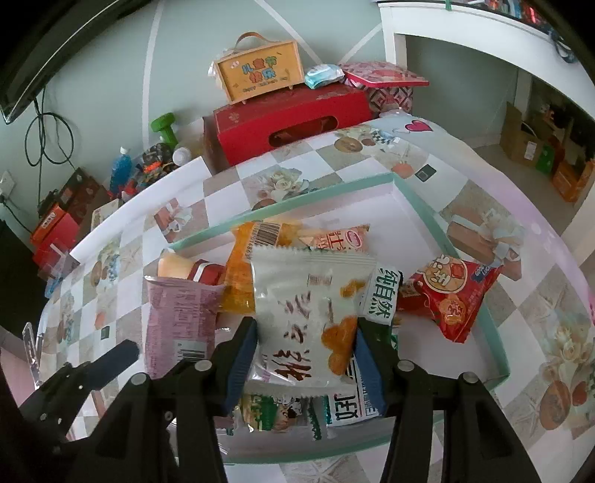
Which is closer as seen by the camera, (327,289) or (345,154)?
(327,289)

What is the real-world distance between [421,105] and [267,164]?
81.6 centimetres

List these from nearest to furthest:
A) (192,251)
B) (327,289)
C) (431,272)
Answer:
1. (327,289)
2. (431,272)
3. (192,251)

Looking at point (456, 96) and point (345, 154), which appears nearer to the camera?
point (345, 154)

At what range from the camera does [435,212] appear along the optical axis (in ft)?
0.715

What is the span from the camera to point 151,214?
33.3cm

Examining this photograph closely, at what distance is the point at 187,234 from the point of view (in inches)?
11.44

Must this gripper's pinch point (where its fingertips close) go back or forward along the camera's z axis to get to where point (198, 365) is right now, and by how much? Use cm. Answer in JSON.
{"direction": "back", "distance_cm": 5.3}

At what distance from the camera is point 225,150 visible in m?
0.392

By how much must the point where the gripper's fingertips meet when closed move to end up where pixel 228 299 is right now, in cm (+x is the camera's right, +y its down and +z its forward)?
(-6.1, -0.7, 4.9)

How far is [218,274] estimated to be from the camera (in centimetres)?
20.8

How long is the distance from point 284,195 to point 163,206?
22.2cm

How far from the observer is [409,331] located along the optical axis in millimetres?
166

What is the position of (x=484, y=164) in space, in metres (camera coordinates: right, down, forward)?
(0.287, -0.154, 0.248)

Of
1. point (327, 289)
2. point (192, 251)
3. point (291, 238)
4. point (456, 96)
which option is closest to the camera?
point (327, 289)

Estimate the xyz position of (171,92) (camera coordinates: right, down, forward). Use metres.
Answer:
(-0.356, -0.467, 0.421)

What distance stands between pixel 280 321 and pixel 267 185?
237 millimetres

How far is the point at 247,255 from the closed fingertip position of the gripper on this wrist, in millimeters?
81

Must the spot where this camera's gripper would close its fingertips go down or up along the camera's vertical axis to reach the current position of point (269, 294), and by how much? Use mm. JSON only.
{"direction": "up", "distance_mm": 19}

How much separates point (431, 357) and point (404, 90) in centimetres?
64.1

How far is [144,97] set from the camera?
1.290 feet

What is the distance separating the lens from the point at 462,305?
0.116 m

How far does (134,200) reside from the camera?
13.41 inches

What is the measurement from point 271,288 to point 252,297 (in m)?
0.057

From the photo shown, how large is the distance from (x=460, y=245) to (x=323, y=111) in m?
0.381

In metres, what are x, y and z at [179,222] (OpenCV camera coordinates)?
(-0.181, -0.060, 0.305)
